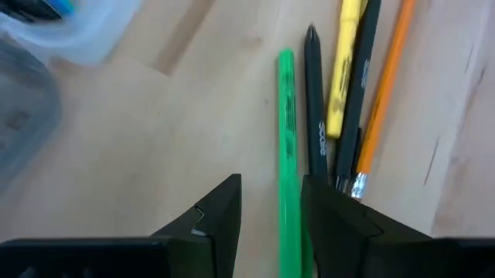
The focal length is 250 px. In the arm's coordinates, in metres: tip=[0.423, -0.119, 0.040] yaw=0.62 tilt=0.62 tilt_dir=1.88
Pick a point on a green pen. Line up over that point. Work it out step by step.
Green pen: at (286, 155)
Where the gripper would land: (256, 189)
Offset right in the picture ≈ 0.015 m
Offset up in the picture ≈ 0.018 m
Picture right, in the arm's axes = (cos(yaw), sin(yaw)) = (cos(0.62), sin(0.62)) = (0.814, 0.581)
Picture up, in the arm's axes = (-sin(yaw), cos(yaw)) = (-0.581, 0.814)
Move = offset right × picture right + offset up × picture up = 0.015 × (0.814, 0.581) + 0.018 × (-0.581, 0.814) = (0.002, 0.023) m
New position = tip + move = (0.423, -0.119) + (0.002, 0.023) = (0.425, -0.096) m
Distance to move = √(0.002² + 0.023²) = 0.023 m
Lined up before the move (within 0.02 m)? 0.023 ≥ 0.02, so no
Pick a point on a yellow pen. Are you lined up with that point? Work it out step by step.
Yellow pen: at (344, 70)
Where the gripper would land: (256, 189)
Offset right in the picture ≈ 0.053 m
Offset up in the picture ≈ 0.070 m
Picture right, in the arm's axes = (cos(yaw), sin(yaw)) = (cos(0.62), sin(0.62)) = (0.814, 0.581)
Picture up, in the arm's axes = (-sin(yaw), cos(yaw)) = (-0.581, 0.814)
Move = offset right × picture right + offset up × picture up = 0.053 × (0.814, 0.581) + 0.070 × (-0.581, 0.814) = (0.002, 0.088) m
New position = tip + move = (0.423, -0.119) + (0.002, 0.088) = (0.425, -0.031) m
Distance to move = √(0.002² + 0.088²) = 0.088 m
Lined up (within 0.02 m)? 0.088 ≥ 0.02, so no
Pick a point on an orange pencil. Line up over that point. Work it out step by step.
Orange pencil: at (383, 93)
Where the gripper would land: (256, 189)
Offset right in the picture ≈ 0.082 m
Offset up in the picture ≈ 0.060 m
Picture right, in the arm's axes = (cos(yaw), sin(yaw)) = (cos(0.62), sin(0.62)) = (0.814, 0.581)
Picture up, in the arm's axes = (-sin(yaw), cos(yaw)) = (-0.581, 0.814)
Move = offset right × picture right + offset up × picture up = 0.082 × (0.814, 0.581) + 0.060 × (-0.581, 0.814) = (0.032, 0.096) m
New position = tip + move = (0.423, -0.119) + (0.032, 0.096) = (0.455, -0.023) m
Distance to move = √(0.032² + 0.096²) = 0.101 m
Lined up before the move (within 0.02 m)? 0.101 ≥ 0.02, so no
